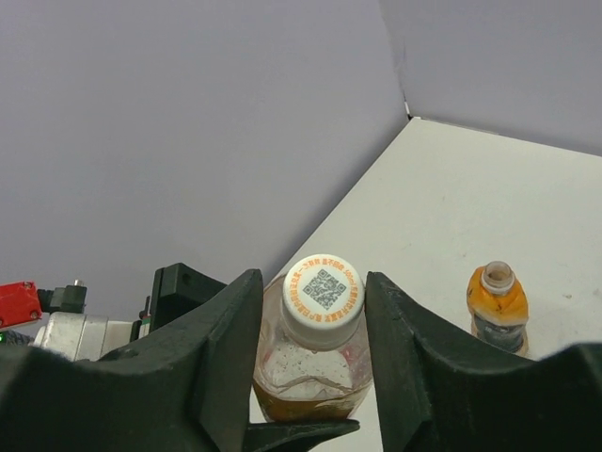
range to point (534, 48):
24.4 inches
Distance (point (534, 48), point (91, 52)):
24.8 inches
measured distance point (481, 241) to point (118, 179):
22.1 inches
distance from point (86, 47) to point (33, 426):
20.7 inches
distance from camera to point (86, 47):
18.3 inches
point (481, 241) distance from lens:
26.3 inches
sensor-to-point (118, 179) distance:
21.3 inches
